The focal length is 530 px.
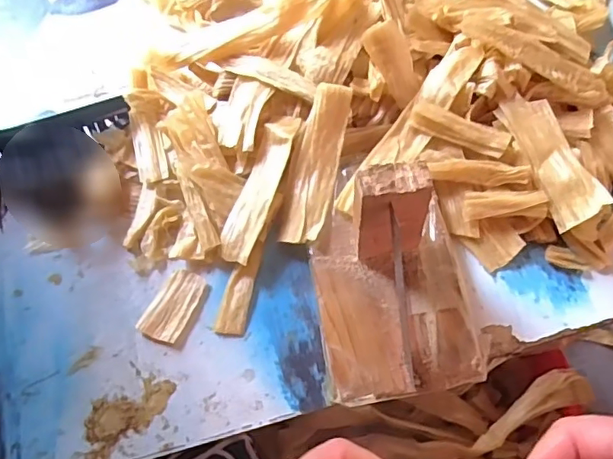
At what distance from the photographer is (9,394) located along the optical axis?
1.030ft

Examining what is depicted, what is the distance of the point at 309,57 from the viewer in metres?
0.366

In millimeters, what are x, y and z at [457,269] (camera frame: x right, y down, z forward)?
(93, 24, 328)

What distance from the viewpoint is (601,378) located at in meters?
0.773

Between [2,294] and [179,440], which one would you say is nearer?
[179,440]

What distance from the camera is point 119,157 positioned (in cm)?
36.5

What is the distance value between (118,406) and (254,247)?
0.403 ft

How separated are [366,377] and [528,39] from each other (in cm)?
25.2

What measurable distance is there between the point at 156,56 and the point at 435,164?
0.214 m

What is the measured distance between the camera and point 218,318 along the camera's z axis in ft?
1.080

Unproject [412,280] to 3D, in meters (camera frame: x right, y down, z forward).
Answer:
(0.064, 0.031, 0.321)

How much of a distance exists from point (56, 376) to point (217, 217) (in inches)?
5.33

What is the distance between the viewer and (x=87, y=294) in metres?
0.341

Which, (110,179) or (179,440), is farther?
(110,179)

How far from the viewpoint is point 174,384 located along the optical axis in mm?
317

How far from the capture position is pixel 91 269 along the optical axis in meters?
0.348

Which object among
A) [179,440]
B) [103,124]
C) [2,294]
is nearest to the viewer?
[179,440]

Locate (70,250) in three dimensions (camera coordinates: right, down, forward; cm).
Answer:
(-15.6, 1.4, 35.2)

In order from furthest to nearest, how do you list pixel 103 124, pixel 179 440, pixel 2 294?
pixel 103 124 > pixel 2 294 > pixel 179 440

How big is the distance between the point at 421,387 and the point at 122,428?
17.3cm

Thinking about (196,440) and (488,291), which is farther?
(488,291)

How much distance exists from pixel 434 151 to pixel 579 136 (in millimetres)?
103

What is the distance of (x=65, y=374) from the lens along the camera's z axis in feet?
1.049
